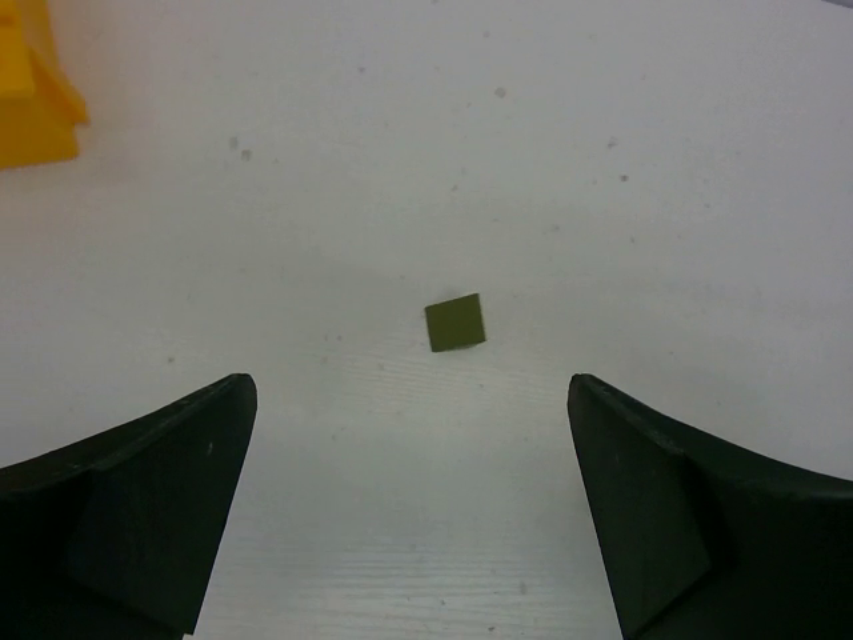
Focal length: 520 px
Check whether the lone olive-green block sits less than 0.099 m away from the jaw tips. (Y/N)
N
